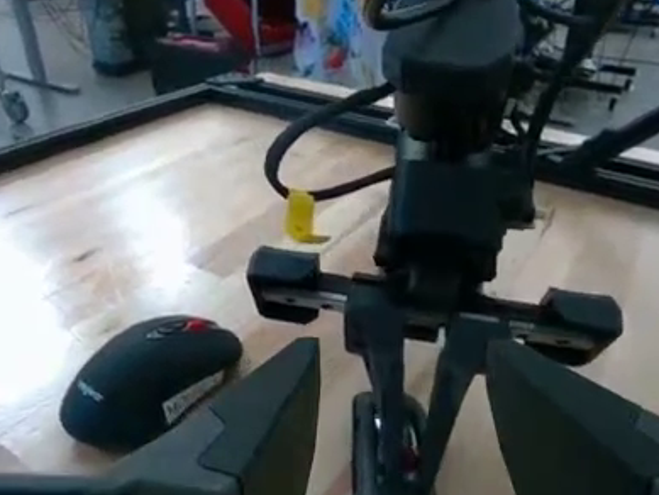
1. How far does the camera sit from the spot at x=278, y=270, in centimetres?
About 27.1 cm.
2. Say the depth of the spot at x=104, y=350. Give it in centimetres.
About 29.9 cm.
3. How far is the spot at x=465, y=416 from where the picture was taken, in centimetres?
About 30.8 cm.
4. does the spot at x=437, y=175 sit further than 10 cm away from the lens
Yes.
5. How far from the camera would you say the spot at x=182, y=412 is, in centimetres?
About 29.8 cm.
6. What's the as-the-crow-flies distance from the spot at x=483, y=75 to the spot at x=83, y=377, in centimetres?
About 24.6 cm.
